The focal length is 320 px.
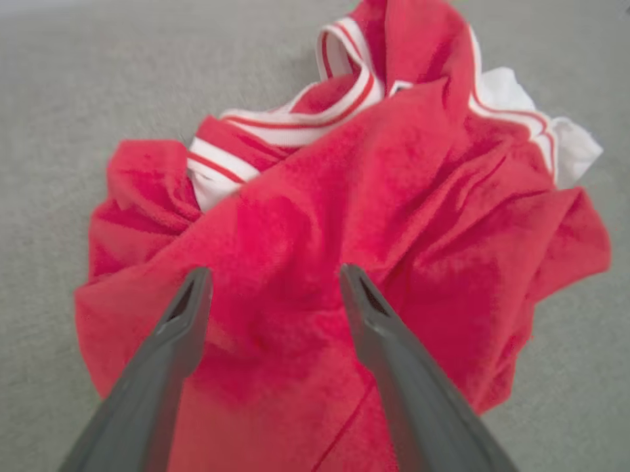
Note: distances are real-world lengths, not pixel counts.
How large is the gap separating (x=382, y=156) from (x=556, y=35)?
1.143ft

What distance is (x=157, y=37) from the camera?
8.34 inches

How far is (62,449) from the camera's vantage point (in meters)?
0.12

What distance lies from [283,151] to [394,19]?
9.1 cm

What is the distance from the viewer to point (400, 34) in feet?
0.55

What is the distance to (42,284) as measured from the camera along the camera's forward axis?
0.14 metres

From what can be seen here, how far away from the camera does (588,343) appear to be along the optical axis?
8.39 inches

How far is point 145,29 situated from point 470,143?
230 mm

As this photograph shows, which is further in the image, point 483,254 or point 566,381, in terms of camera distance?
point 566,381

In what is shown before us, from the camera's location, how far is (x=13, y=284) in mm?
139

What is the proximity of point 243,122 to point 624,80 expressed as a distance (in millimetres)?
406

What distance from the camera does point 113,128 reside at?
0.18 m

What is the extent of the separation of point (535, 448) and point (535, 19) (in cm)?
39.5

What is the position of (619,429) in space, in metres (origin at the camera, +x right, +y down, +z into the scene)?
(0.185, 0.118, 0.205)

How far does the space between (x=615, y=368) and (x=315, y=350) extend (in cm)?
21.5

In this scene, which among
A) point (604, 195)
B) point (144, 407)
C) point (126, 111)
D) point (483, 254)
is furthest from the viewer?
point (604, 195)

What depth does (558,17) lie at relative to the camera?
1.200ft

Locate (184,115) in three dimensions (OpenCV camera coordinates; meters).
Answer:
(-0.082, -0.076, 0.191)

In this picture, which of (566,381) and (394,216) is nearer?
(394,216)

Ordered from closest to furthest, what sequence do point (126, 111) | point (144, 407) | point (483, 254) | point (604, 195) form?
point (144, 407)
point (483, 254)
point (126, 111)
point (604, 195)

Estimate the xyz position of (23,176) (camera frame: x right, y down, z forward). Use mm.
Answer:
(-162, -33, 157)

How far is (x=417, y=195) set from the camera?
0.470ft

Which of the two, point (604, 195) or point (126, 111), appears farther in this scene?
point (604, 195)
